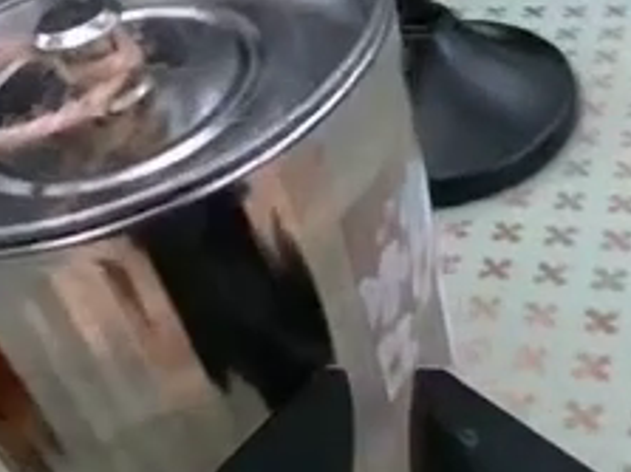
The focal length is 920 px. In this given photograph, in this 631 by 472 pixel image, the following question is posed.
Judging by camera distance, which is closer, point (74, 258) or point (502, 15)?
point (74, 258)

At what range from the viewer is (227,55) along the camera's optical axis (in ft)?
0.376

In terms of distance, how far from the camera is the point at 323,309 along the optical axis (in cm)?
11.0

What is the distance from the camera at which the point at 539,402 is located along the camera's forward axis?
166 mm

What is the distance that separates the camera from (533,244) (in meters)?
0.195

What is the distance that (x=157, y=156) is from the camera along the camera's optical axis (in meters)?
0.101

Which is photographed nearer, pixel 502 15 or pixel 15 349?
pixel 15 349

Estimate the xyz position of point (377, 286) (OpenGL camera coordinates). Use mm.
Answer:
(8, -6, -116)

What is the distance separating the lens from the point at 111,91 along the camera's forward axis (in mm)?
110

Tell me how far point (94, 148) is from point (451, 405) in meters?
0.049

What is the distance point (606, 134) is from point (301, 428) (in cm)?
15.4

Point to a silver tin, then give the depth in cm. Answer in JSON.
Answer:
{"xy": [125, 182], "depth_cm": 9.8}

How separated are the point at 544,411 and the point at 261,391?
71 millimetres

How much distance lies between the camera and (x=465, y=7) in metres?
0.272

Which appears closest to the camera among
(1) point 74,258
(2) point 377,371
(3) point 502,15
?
(1) point 74,258

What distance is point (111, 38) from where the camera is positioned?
118mm

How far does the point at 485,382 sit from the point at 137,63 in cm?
9.3

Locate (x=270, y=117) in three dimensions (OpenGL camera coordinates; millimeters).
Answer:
(-5, 13, -102)
